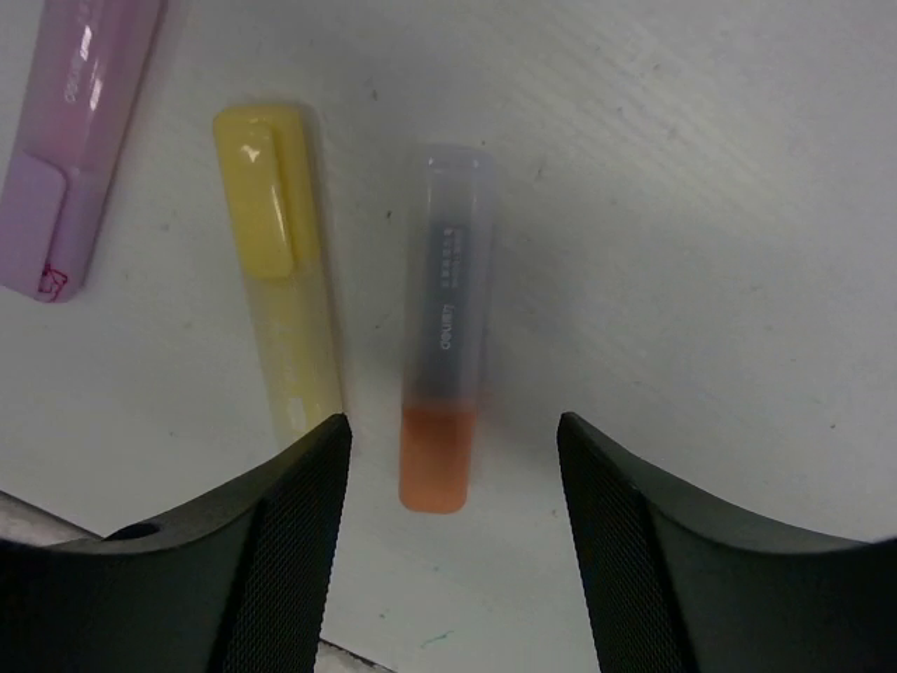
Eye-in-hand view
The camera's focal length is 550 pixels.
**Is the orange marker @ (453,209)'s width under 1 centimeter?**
no

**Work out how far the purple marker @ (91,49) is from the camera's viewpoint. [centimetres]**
13.9 centimeters

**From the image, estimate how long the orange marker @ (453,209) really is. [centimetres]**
11.8 centimeters

